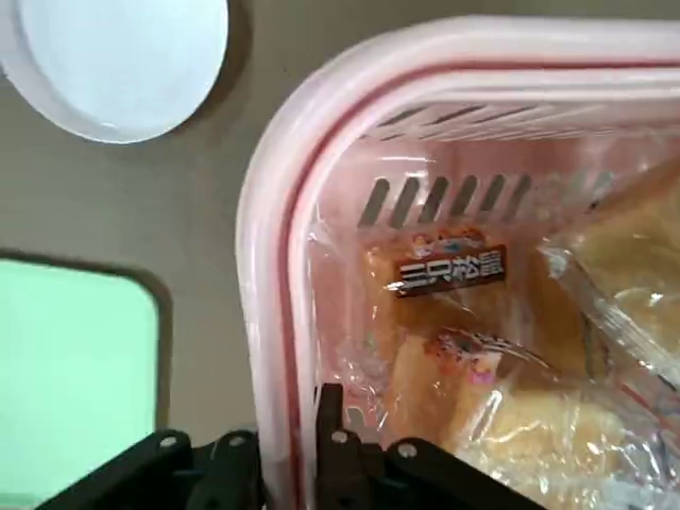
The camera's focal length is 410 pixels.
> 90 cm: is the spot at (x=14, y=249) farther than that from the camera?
No
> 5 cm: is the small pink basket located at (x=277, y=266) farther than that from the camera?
Yes
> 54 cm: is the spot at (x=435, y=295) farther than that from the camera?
No
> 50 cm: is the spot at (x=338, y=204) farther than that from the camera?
No
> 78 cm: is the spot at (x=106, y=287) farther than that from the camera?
No
